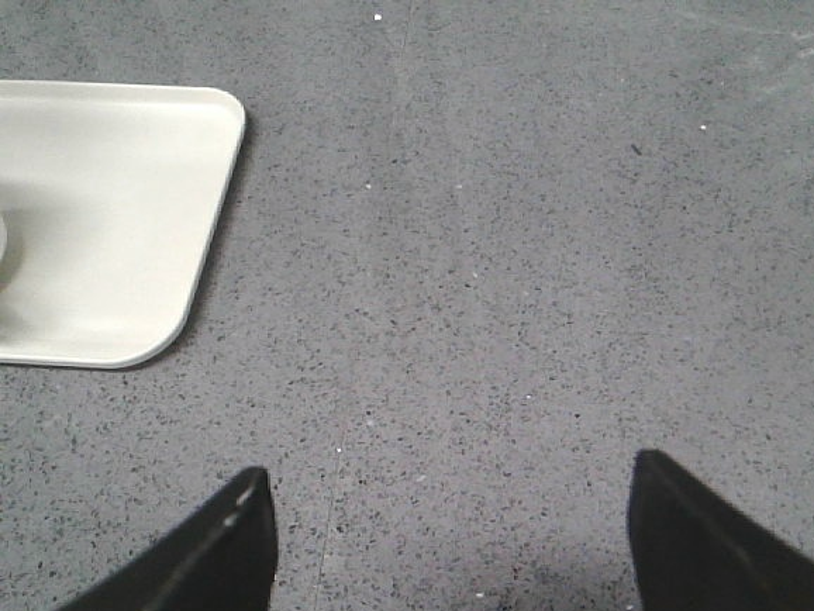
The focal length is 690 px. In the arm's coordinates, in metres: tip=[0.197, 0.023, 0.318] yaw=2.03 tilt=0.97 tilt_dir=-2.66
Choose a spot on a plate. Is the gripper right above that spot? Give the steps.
Plate: pixel (117, 169)
Spot straight below the gripper: below the image
Gap right in the image ~ -0.225 m
Gap up in the image ~ 0.302 m
Image right, in the arm's axes = (cos(yaw), sin(yaw)) = (cos(2.03), sin(2.03)) = (-0.443, 0.896)
Image up, in the arm's axes = (-sin(yaw), cos(yaw)) = (-0.896, -0.443)
Move = gap right * image right + gap up * image up = -0.225 * (-0.443, 0.896) + 0.302 * (-0.896, -0.443) = (-0.171, -0.335) m
New position = tip + move = (0.197, 0.023) + (-0.171, -0.335) = (0.026, -0.312) m
Length of the move = sqrt((-0.171)**2 + (-0.335)**2) = 0.376 m
Lined up (within 0.02 m)? 0.376 >= 0.02, so no
